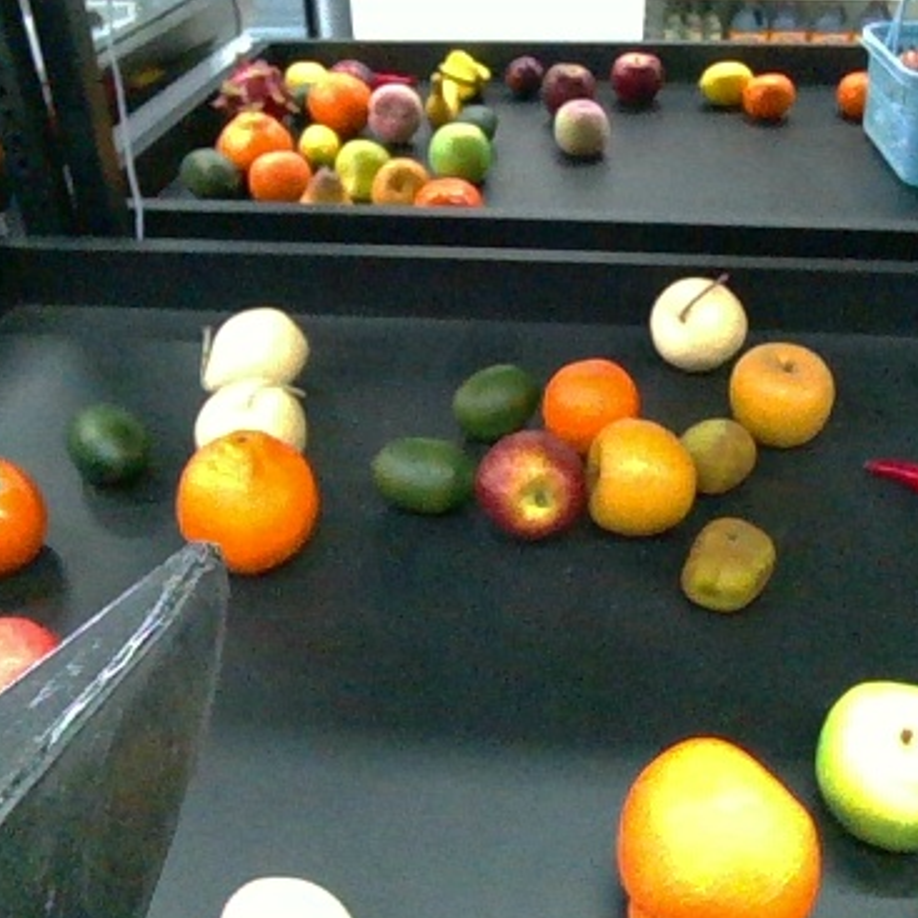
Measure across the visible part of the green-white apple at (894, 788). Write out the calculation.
Real size ≈ 8.3 cm
Edges: (883, 846), (915, 687)
Size in the image = √((915 - 883)² + (846 - 687)²) = 162 px
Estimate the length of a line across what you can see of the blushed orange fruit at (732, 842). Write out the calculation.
Real size ≈ 9.5 cm
Edges: (619, 842), (819, 842)
Size in the image = 819 - 619 = 200 px
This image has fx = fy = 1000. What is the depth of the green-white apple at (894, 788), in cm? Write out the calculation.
Depth = focal length × real size / size in the image = 1000 × 8.3 / 162 = 51.2 cm
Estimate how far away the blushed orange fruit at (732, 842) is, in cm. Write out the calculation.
Depth = focal length × real size / size in the image = 1000 × 9.5 / 200 = 47.5 cm
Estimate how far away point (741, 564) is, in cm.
68.1
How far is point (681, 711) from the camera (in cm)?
61.6
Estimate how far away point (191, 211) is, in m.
1.185
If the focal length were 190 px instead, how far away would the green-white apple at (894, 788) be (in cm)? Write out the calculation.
Depth = focal length × real size / size in the image = 190 × 8.3 / 162 = 9.7 cm
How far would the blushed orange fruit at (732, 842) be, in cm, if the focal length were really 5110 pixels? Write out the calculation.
Depth = focal length × real size / size in the image = 5110 × 9.5 / 200 = 242.7 cm
